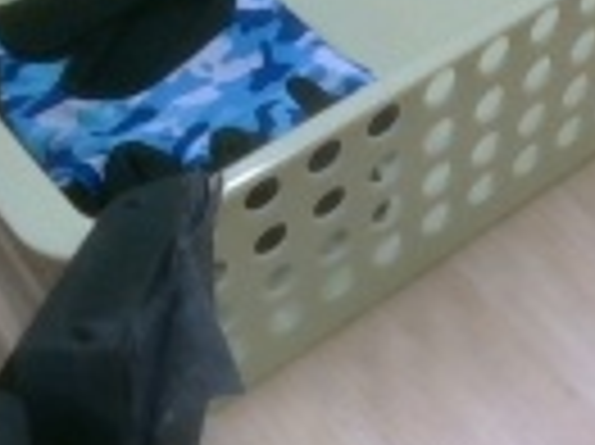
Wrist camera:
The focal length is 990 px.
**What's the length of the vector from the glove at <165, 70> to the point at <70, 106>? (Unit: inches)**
around 1.1 in

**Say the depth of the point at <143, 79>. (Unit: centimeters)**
around 26.8 cm

